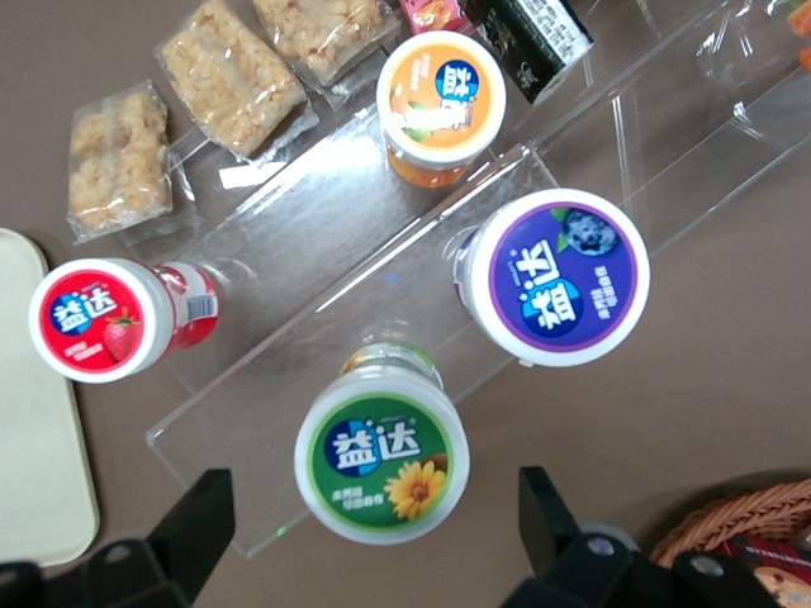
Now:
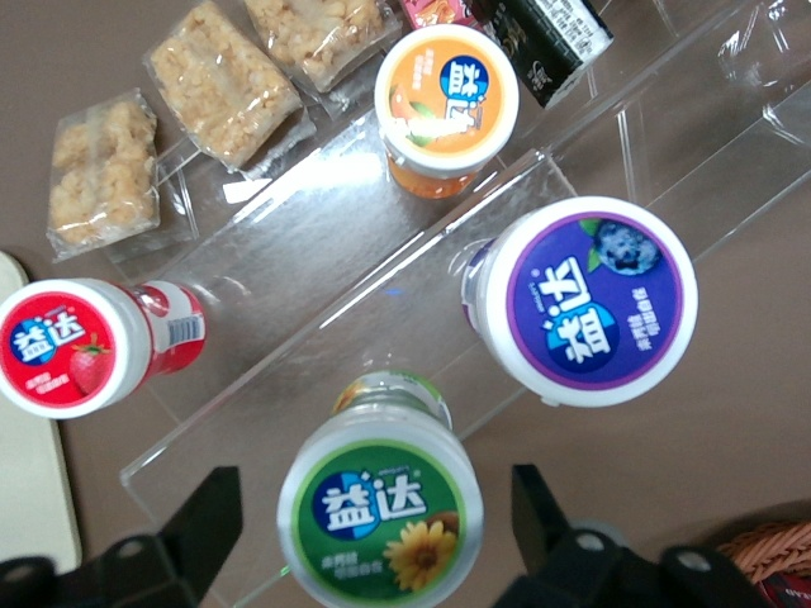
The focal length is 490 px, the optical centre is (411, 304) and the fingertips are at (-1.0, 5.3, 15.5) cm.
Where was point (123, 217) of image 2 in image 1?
[139, 202]
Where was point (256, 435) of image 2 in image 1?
[269, 399]
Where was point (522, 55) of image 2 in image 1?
[511, 56]
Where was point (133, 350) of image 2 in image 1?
[159, 322]
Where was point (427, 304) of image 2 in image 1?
[422, 284]
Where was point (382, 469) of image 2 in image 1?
[383, 417]
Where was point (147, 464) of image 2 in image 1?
[170, 426]
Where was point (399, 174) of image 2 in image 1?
[398, 165]
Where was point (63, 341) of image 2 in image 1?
[98, 314]
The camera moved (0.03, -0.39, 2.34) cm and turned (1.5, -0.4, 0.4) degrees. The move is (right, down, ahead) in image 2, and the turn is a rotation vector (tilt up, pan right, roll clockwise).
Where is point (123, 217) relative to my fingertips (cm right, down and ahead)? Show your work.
Match in image 1: (139, 202)
Lens distortion: small
With the camera's turn undone = (139, 202) rotated by (-1.5, 0.4, -0.4) degrees = (144, 218)
Shift in x = 144 - 123 = 21 px
Pixels from centre = 144 - 411 = -267 px
Depth = (focal length * move right - pixels from centre * move ahead) / shift = (490 * 0.03 - (-267) * 2.34) / 21 = (14.7 - (-624.78)) / 21 = 639.48 / 21 = 30.5 cm
Right of the camera ≈ -18.1 cm
Down from the camera ≈ -5.5 cm
Offset = (right, down, depth) - fingertips = (-18.1, -5.5, 30.5) - (-1.0, 5.3, 15.5) = (-17.1, -10.8, 15.0) cm
If I closed now, would that point be between the fingertips? no
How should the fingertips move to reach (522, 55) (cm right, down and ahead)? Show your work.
Match in image 1: (511, 56)
Lens distortion: small
With the camera's turn undone = (511, 56) rotated by (-1.5, 0.4, -0.4) degrees = (512, 71)
Shift in y = 71 - 55 = 16 px
Pixels from centre = 71 - 304 = -233 px
Depth = (focal length * move down - pixels from centre * move ahead) / shift = (490 * (-0.39) - (-233) * 2.34) / 16 = (-191.1 - (-545.22)) / 16 = 354.12 / 16 = 22.1 cm
Right of the camera ≈ 5.1 cm
Down from the camera ≈ -11.4 cm
Offset = (right, down, depth) - fingertips = (5.1, -11.4, 22.1) - (-1.0, 5.3, 15.5) = (6.1, -16.7, 6.6) cm
If I closed now, would that point be between the fingertips? no
